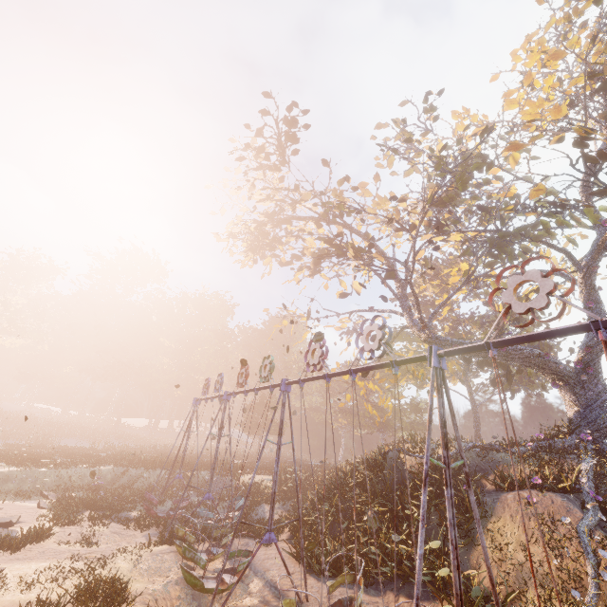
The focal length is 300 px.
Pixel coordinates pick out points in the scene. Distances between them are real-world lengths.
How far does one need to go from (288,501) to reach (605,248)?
25.2m

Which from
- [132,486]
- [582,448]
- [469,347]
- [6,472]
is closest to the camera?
[469,347]

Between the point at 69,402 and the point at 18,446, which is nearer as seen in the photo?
the point at 18,446

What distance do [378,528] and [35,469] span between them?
2218cm

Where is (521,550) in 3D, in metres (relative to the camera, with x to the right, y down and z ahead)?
(6.79, 7.71, 9.47)

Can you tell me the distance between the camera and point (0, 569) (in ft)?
29.1

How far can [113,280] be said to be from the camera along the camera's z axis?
69.9m

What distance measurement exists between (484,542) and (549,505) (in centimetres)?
833

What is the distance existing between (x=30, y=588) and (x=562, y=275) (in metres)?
26.9

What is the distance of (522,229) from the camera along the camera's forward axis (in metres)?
17.8

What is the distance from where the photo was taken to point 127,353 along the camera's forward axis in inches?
2383

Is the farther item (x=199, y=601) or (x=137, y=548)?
(x=137, y=548)

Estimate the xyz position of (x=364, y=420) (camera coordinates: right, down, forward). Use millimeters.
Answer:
(9757, 18682, 48406)

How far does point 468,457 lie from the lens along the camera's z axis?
47.3ft

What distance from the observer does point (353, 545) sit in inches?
446

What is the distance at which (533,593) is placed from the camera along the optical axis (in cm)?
836

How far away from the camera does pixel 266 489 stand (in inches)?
936

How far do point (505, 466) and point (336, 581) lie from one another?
9.73m

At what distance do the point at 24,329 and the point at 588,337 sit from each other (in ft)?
243

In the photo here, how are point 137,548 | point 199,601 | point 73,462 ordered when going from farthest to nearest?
point 73,462 → point 137,548 → point 199,601

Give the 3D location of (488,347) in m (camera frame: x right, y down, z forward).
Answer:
(3.14, 0.75, 5.14)

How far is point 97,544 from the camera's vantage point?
1161 centimetres

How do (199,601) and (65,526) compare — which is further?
(65,526)
